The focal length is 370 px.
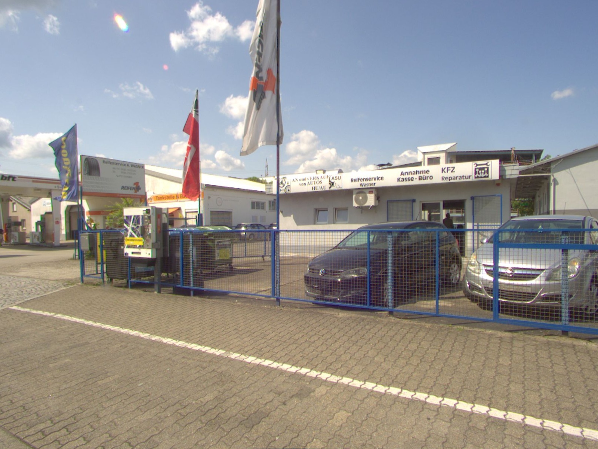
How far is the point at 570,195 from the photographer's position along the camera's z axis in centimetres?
2770

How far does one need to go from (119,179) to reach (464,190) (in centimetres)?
1148

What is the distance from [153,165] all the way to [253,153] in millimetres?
39280

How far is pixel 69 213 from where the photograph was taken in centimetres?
4107

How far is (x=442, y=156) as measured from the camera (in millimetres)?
73659

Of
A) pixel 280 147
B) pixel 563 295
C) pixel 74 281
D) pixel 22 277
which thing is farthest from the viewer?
pixel 22 277

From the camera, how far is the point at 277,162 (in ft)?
20.6

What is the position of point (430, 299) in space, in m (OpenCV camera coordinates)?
(2.42, 1.33, 6.78)

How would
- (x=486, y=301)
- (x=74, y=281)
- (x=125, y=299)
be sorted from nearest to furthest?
(x=486, y=301) < (x=125, y=299) < (x=74, y=281)

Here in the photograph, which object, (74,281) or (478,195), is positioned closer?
(74,281)

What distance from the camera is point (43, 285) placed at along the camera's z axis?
893 cm

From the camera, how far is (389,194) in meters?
14.8

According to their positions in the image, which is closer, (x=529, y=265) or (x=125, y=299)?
(x=529, y=265)

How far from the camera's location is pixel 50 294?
7.77 m

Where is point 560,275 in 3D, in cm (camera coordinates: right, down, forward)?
(362, 68, 515)

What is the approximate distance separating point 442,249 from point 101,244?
7769mm

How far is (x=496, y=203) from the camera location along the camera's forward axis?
42.2 ft

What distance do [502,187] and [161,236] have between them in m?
11.3

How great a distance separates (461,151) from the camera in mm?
72033

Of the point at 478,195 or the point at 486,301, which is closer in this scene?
the point at 486,301

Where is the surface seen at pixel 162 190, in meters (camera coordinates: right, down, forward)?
(-12.19, -2.92, 32.51)

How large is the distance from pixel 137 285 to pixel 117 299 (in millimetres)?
2701

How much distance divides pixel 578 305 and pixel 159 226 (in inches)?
282
